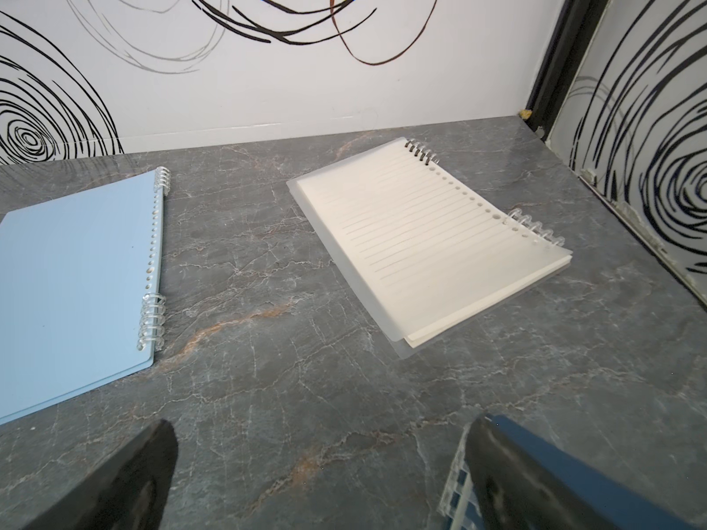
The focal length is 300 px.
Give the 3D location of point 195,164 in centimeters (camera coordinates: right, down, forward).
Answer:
(-21.1, -12.4, 37.1)

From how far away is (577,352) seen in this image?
20.0cm

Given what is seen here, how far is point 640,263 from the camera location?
0.244 meters

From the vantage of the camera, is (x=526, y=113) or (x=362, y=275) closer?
(x=362, y=275)

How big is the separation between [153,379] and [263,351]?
0.075 metres

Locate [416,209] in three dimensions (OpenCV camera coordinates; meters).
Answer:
(0.057, -0.049, 0.287)

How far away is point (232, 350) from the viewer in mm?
200

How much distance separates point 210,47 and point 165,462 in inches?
17.43

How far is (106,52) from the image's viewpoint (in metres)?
0.357

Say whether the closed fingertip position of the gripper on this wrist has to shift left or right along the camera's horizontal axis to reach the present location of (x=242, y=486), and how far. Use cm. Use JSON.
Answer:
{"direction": "left", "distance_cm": 4.9}

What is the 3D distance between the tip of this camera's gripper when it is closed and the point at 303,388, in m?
0.094

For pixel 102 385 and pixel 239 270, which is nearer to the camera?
pixel 102 385

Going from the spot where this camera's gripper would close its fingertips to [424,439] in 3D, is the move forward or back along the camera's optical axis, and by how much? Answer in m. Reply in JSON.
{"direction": "forward", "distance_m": 0.072}

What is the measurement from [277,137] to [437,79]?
0.767 ft

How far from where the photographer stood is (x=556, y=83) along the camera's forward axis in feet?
1.335

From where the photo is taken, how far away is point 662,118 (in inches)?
11.87

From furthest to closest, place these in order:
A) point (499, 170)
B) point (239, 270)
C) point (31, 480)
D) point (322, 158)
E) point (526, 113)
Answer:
1. point (526, 113)
2. point (322, 158)
3. point (499, 170)
4. point (239, 270)
5. point (31, 480)

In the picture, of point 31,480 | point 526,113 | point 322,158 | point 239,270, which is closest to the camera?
point 31,480

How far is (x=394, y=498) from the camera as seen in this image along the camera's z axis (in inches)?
5.90

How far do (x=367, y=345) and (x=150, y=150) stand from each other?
468 mm

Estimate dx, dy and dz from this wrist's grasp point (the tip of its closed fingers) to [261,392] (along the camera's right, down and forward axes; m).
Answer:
(-0.049, 0.025, 0.087)

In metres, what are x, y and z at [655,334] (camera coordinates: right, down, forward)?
(0.185, 0.040, 0.207)

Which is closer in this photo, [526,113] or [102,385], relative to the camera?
[102,385]

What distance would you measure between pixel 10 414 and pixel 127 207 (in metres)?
0.206

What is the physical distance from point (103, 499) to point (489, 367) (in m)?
0.192

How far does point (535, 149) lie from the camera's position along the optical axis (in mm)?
353

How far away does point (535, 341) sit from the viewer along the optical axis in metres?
0.204
